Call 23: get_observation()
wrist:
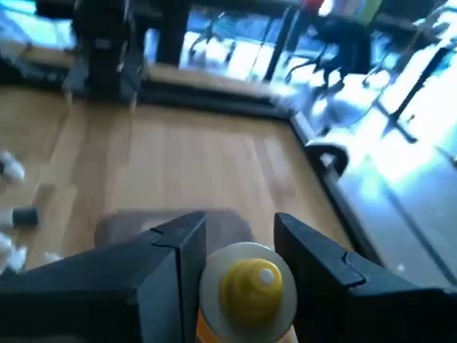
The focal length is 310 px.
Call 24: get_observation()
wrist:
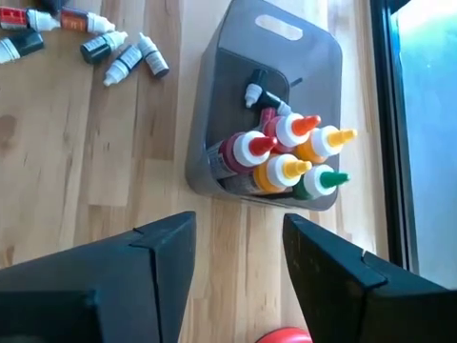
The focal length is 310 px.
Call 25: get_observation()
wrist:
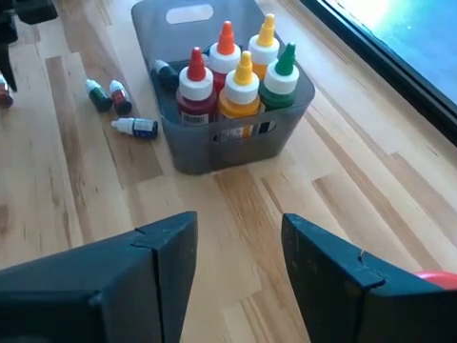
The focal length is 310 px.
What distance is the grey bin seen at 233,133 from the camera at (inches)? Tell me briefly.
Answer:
The camera is 10.1 inches from the grey bin seen at 233,133.
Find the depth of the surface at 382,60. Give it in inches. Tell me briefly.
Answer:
16.7 inches.
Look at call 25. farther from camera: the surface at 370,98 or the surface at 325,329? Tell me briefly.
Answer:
The surface at 370,98 is deeper.
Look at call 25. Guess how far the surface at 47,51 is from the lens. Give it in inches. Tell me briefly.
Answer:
Close to 15.7 inches.
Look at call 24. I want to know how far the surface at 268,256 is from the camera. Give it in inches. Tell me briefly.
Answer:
That's 13.9 inches.
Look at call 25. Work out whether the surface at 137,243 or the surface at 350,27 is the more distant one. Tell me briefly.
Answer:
the surface at 350,27
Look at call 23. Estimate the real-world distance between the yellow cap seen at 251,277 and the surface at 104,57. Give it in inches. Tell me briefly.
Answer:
20.3 inches
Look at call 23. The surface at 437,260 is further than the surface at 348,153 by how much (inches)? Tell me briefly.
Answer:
The gap is 45.1 inches.
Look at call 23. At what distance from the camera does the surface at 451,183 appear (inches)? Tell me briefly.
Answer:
93.2 inches or so.
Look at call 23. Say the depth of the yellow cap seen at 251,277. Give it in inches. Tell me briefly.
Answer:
About 2.9 inches.
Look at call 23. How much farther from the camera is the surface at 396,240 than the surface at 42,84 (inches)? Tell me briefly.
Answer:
The surface at 396,240 sits 48.3 inches further back.
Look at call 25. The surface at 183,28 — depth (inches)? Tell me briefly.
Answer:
I'd estimate 13.5 inches.
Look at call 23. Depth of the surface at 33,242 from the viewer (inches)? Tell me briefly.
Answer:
It's 12.1 inches away.
